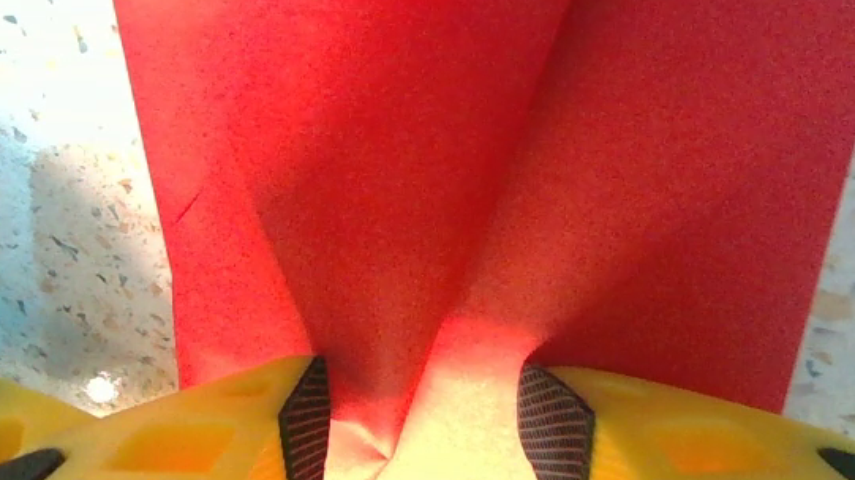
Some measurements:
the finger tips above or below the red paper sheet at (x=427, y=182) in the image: Below.
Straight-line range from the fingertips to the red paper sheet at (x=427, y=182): 3.4 cm.
